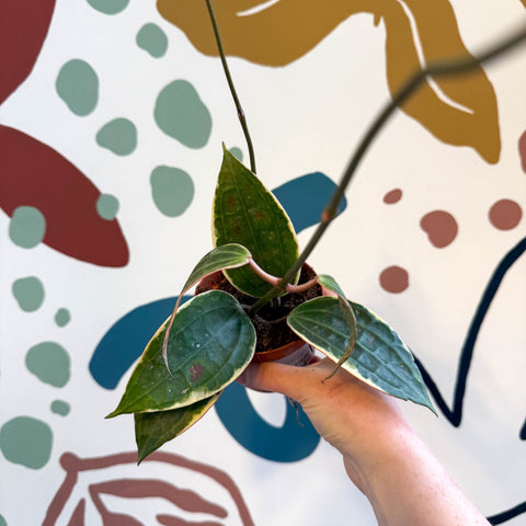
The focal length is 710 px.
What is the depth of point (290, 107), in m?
0.68
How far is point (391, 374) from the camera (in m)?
0.45
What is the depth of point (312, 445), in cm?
65.3
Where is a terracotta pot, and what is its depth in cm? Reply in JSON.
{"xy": [276, 354], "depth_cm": 49.7}
